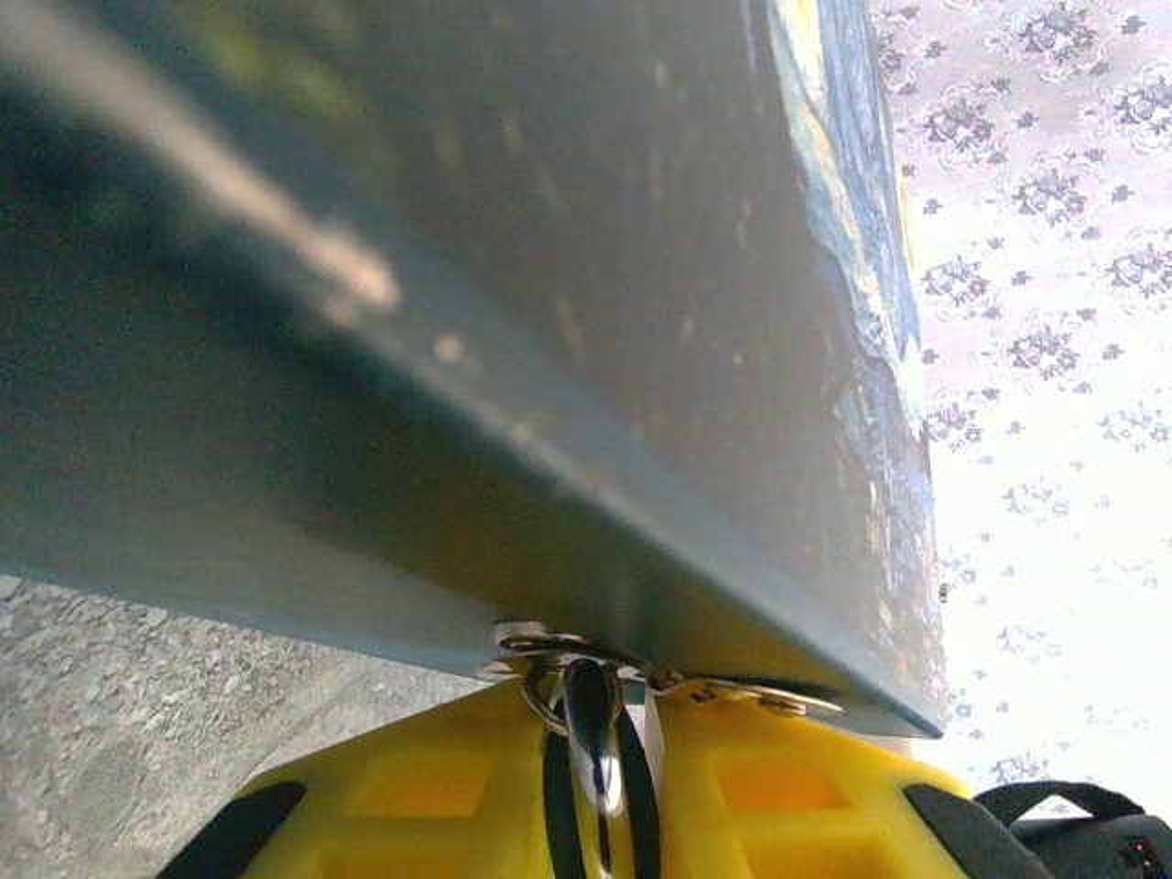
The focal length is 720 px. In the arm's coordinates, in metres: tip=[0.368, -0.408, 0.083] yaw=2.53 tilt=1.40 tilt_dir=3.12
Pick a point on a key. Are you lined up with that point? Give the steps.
Key: pixel (596, 755)
Going straight down, the gripper lands at: (184, 686)
Offset right in the picture ~ -0.029 m (measured parallel to the ground, though from here the point appears right of the landing spot)
Offset up in the picture ~ 0.003 m
Picture right, in the arm's axes = (cos(yaw), sin(yaw)) = (cos(2.53), sin(2.53)) = (-0.819, 0.574)
Picture up, in the arm's axes = (-sin(yaw), cos(yaw)) = (-0.574, -0.819)
Move = offset right * picture right + offset up * picture up = -0.029 * (-0.819, 0.574) + 0.003 * (-0.574, -0.819) = (0.022, -0.019) m
Goal = tip + move = (0.368, -0.408) + (0.022, -0.019) = (0.390, -0.427) m
Length of the move = sqrt(0.022**2 + (-0.019)**2) = 0.029 m
Lined up (within 0.02 m)? 0.029 >= 0.02, so no
